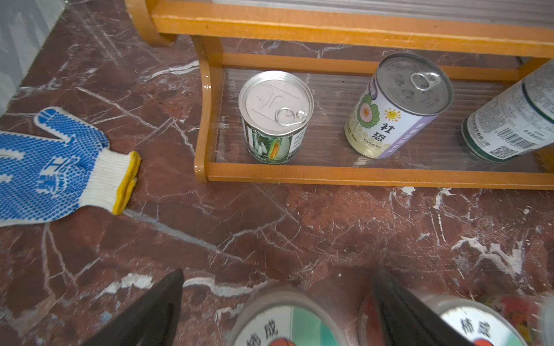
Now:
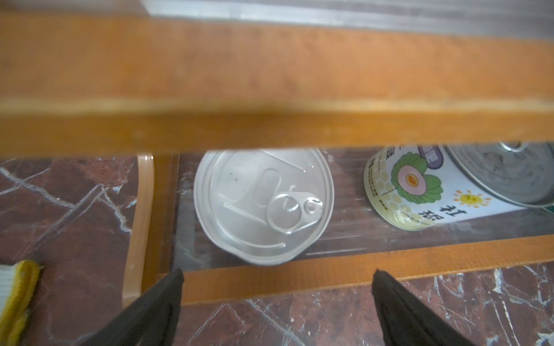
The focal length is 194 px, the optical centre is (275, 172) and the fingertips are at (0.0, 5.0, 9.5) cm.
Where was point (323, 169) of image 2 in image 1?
[309, 98]
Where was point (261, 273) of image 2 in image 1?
[270, 167]
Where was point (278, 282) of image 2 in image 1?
[280, 173]
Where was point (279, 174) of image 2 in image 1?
[284, 99]
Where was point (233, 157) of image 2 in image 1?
[259, 88]
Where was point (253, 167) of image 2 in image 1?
[269, 94]
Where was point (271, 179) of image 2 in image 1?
[279, 101]
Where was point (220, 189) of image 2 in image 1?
[251, 102]
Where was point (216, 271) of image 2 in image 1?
[242, 164]
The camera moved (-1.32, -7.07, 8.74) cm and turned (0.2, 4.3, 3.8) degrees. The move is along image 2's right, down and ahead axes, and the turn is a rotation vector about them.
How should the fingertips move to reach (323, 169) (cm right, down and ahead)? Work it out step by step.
In image 1: (309, 98)
Lens distortion: small, but non-square pixels can throw off triangulation
Depth ≈ 11.3 cm
Right of the camera = (x - centre x) × depth / focal length = (323 - 275) × 11.3 / 194 = 2.8 cm
Down from the camera = (y - centre y) × depth / focal length = (169 - 172) × 11.3 / 194 = -0.2 cm
Offset = (right, down, depth) - fingertips = (2.8, -0.2, 11.3) - (0.0, 5.0, 9.5) = (2.8, -5.2, 1.8) cm
Would closing now pinch that exact spot? no
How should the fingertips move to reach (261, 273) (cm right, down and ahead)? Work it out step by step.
In image 1: (270, 167)
Lens distortion: small, but non-square pixels can throw off triangulation
Depth ≈ 14.0 cm
Right of the camera ≈ -1.0 cm
Down from the camera ≈ 6.8 cm
Offset = (right, down, depth) - fingertips = (-1.0, 6.8, 14.0) - (0.0, 5.0, 9.5) = (-1.0, 1.8, 4.5) cm
Would closing now pinch that exact spot? no
